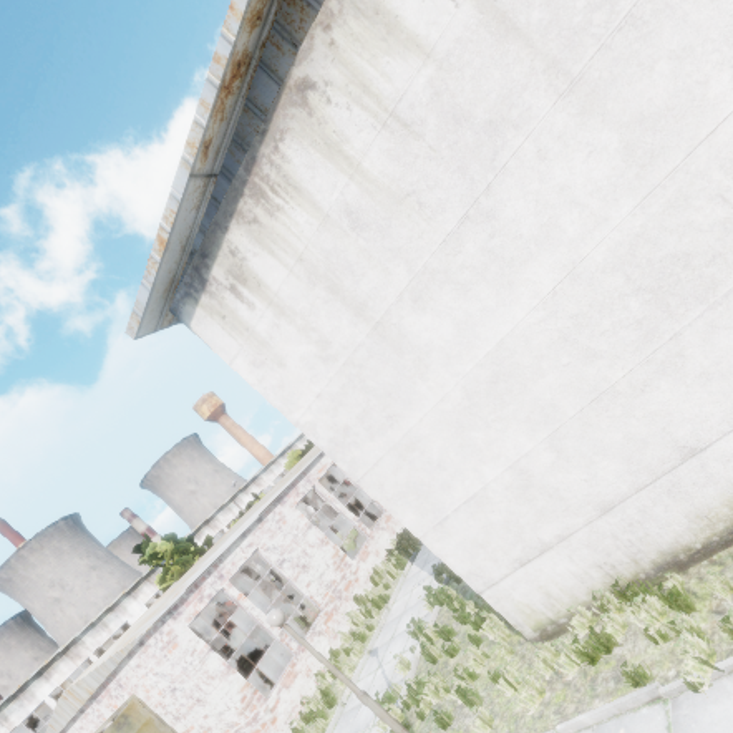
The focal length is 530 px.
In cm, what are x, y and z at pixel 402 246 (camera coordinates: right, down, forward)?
(46, -148, 686)

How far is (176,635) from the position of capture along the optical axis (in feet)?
47.3

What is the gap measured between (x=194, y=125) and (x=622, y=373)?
234 inches

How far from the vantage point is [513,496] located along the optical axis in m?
7.37

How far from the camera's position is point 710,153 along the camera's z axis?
17.6 feet

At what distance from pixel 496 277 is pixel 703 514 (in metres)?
3.99

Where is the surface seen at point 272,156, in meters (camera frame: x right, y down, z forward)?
(-1.19, -2.64, 7.15)

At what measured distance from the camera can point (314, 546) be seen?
63.7ft

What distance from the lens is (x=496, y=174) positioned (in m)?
6.18

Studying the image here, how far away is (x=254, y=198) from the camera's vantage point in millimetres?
7431

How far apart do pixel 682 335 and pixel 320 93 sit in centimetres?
505

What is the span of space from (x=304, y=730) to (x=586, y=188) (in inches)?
540

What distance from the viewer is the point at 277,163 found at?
7147 mm

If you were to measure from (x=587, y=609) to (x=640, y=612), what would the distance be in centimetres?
87

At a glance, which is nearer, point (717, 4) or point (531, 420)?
point (717, 4)

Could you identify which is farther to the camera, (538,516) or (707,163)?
(538,516)

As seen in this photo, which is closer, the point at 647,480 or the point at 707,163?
the point at 707,163

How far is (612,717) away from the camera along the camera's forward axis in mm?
5775

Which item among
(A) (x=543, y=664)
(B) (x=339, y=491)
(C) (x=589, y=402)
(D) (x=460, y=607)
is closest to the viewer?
(C) (x=589, y=402)

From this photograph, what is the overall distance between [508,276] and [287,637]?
1442cm

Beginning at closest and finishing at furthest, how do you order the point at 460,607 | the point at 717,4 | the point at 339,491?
the point at 717,4 → the point at 460,607 → the point at 339,491

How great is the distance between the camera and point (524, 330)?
6.59 m

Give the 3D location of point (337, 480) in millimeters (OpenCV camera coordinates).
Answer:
(-2260, 9098, 41210)
